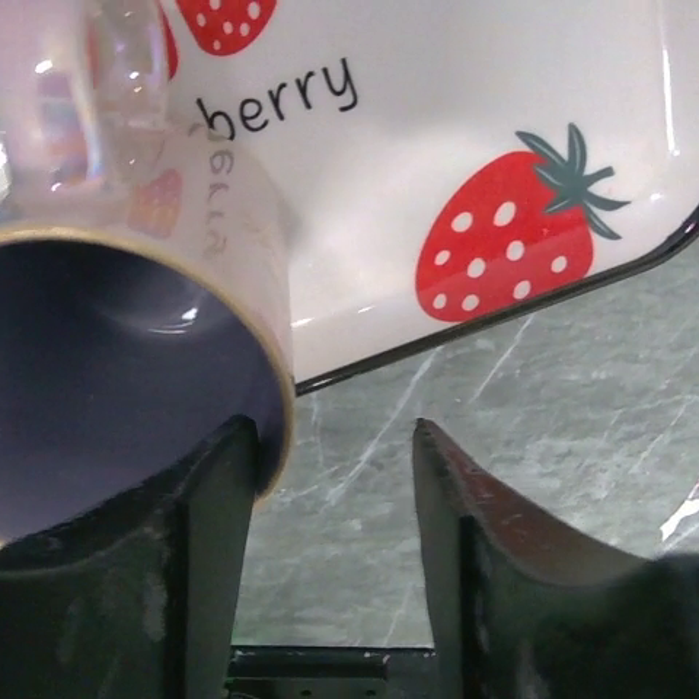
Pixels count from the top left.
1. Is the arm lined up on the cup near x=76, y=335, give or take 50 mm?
No
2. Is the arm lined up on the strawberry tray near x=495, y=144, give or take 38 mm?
No
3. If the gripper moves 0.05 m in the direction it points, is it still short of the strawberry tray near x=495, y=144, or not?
Yes
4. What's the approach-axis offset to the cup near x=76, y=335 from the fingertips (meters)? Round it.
The cup near x=76, y=335 is 0.05 m ahead.
